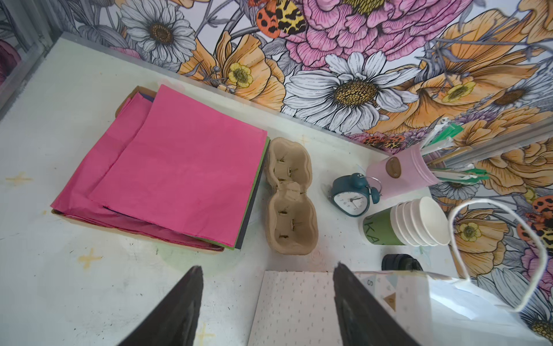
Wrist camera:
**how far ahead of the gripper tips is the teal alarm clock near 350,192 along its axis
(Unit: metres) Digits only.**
0.307

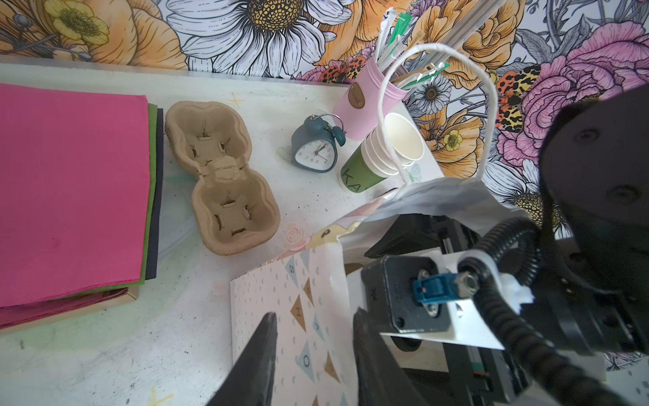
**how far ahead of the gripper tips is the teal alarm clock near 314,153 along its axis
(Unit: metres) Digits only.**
0.344

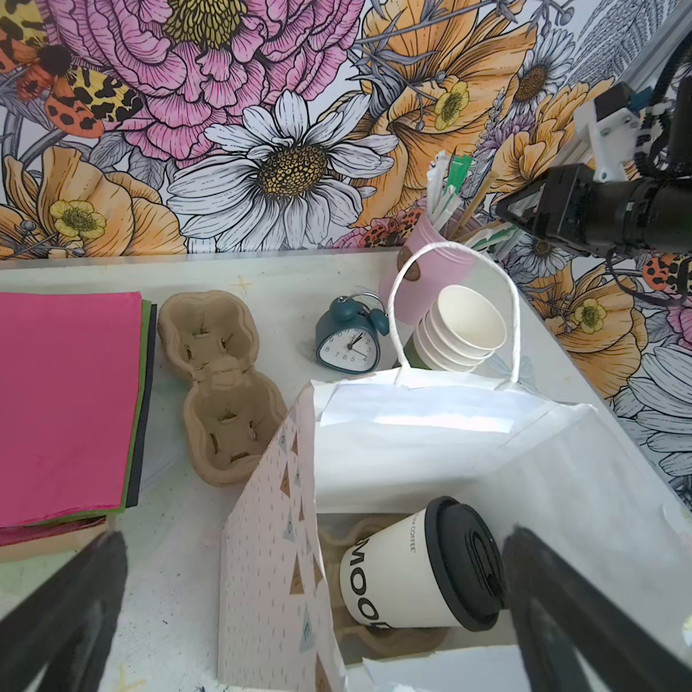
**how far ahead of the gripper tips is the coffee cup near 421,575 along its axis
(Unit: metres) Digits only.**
0.120

